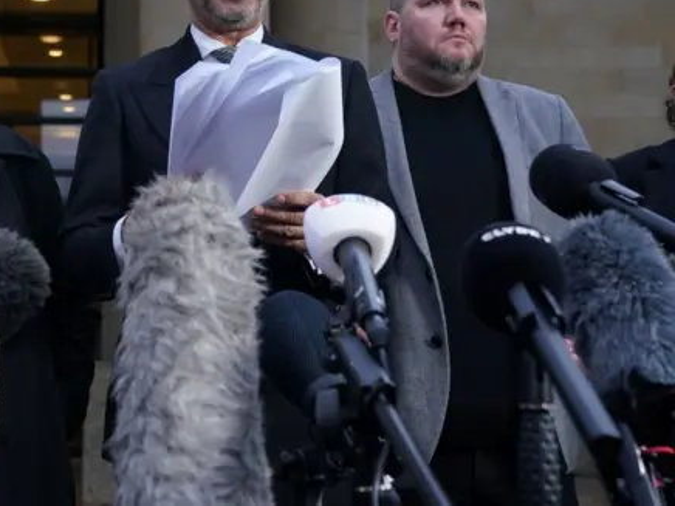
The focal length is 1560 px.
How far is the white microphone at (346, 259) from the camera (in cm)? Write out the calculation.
Edge pixels: (381, 201), (371, 345)
Real span across the line of sight ≈ 26.2 cm
Apparent span = sqrt((381 - 371)^2 + (345 - 201)^2) = 144 px
Depth = focal length * real span / apparent span = 1560 * 26.2 / 144 = 283.8 cm
